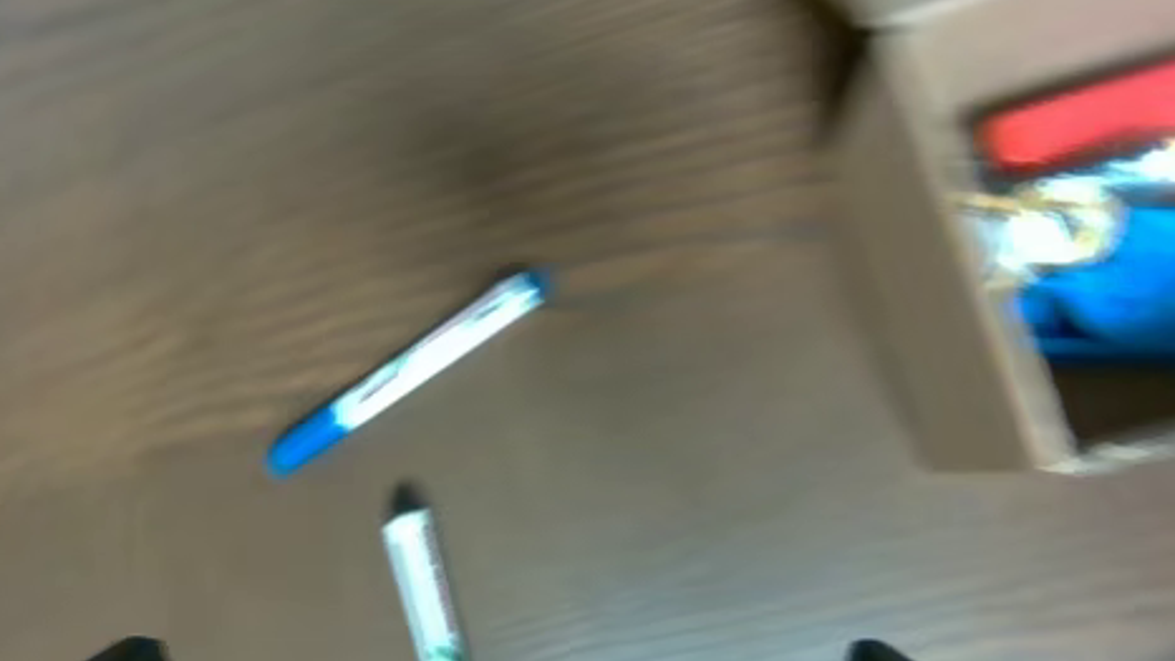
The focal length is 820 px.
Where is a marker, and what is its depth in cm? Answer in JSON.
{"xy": [520, 293], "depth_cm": 34.1}
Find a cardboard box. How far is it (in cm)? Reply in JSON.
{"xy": [1007, 16], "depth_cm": 24.6}
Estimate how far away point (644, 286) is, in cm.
34.4
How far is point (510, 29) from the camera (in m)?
0.367
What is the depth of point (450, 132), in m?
0.368
